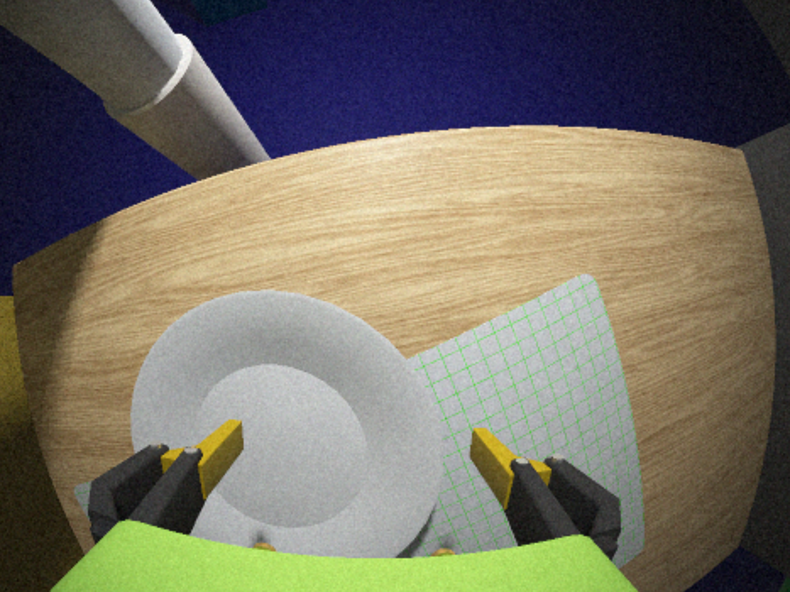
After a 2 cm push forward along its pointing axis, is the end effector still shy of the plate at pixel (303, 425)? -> Yes
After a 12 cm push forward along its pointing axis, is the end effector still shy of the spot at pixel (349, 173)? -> No
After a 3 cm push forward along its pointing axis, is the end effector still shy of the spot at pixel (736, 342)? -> Yes
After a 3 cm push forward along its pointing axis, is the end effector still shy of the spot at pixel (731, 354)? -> Yes
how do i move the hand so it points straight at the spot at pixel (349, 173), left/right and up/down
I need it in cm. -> left 0.6, up 14.2
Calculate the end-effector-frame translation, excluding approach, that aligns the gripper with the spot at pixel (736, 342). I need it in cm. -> right 37.7, up 2.5
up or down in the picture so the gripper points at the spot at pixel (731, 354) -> up
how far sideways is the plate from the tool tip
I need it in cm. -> left 3.4
